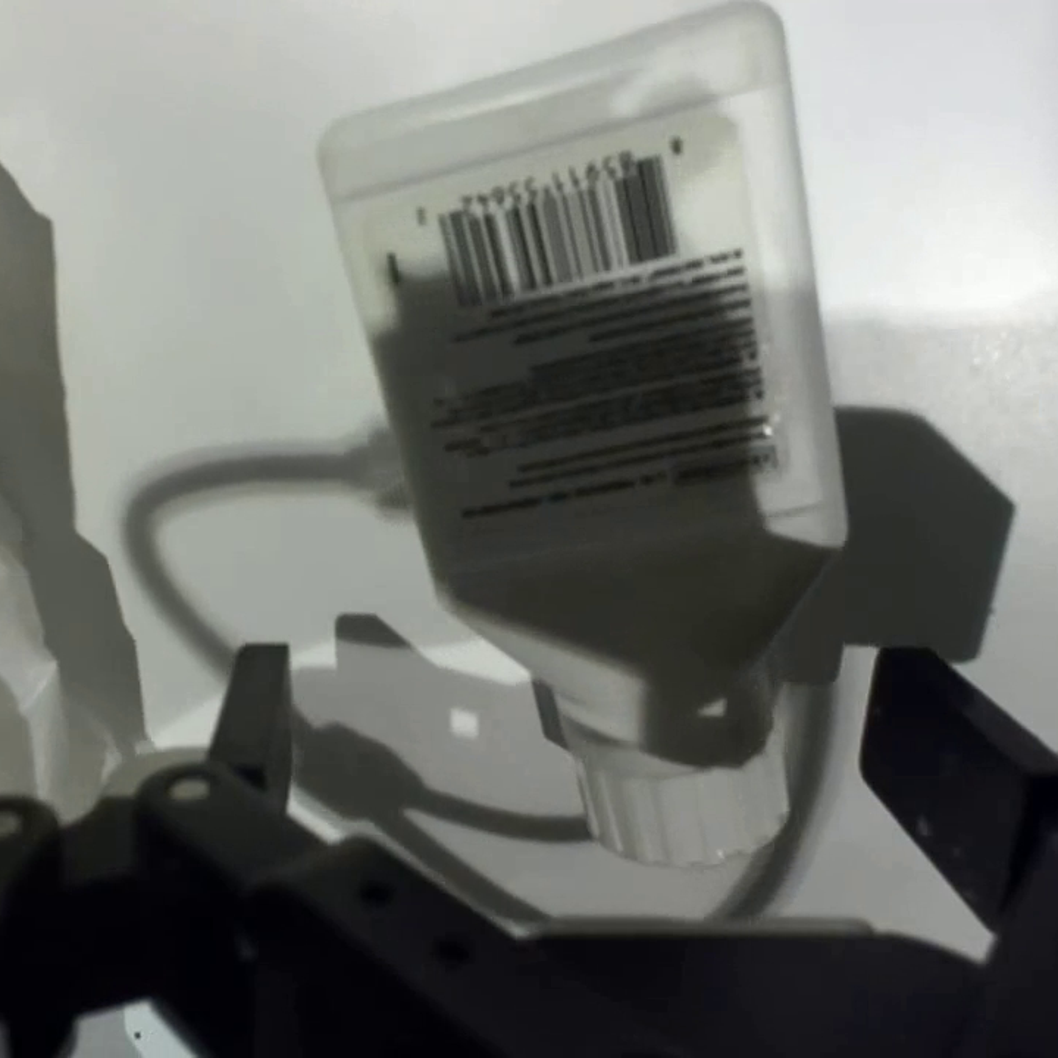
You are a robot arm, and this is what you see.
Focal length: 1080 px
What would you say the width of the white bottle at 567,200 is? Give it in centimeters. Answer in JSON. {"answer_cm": 5.4}
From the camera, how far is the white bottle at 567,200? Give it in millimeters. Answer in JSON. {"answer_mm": 127}
